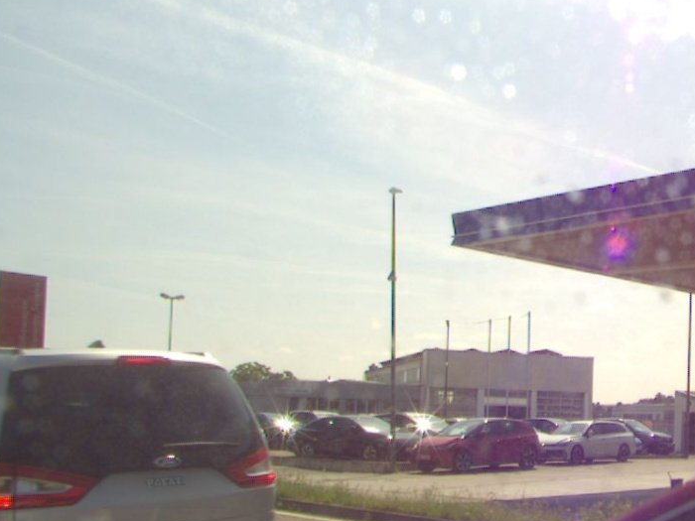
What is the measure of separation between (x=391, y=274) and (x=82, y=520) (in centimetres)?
2531

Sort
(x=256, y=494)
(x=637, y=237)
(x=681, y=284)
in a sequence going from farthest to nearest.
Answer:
(x=681, y=284) > (x=637, y=237) > (x=256, y=494)

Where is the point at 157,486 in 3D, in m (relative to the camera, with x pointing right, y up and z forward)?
(-0.98, -1.16, 5.47)

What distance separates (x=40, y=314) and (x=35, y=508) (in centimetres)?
2163

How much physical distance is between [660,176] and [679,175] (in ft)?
1.37

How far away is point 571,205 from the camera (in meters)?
18.5

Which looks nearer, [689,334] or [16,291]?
[16,291]

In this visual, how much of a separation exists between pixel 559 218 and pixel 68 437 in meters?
14.7

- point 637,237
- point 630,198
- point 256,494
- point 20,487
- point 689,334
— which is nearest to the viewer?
point 20,487

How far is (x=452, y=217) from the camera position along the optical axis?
69.0 feet

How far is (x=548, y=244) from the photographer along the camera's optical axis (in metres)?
20.7

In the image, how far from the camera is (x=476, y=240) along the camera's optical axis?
67.9ft

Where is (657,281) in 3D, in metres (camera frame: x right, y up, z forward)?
(8.09, -0.42, 24.79)

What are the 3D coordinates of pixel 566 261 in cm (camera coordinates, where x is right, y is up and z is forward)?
(512, 5, 2270)

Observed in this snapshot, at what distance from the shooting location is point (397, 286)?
30128 millimetres

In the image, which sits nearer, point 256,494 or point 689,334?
point 256,494

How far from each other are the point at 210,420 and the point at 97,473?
117 centimetres

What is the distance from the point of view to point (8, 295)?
25593mm

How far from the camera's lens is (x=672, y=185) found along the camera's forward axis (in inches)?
654

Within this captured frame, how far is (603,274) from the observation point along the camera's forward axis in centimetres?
2390

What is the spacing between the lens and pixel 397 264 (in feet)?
99.2

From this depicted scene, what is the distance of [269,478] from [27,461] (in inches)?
51.8

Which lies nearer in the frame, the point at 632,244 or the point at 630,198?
the point at 630,198
